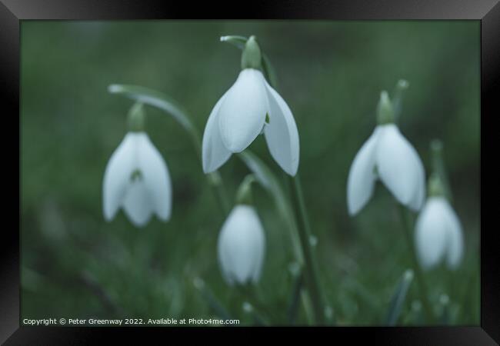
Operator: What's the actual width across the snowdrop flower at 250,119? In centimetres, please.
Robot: roughly 2.4cm
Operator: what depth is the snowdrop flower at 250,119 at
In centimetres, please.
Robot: roughly 22.7cm
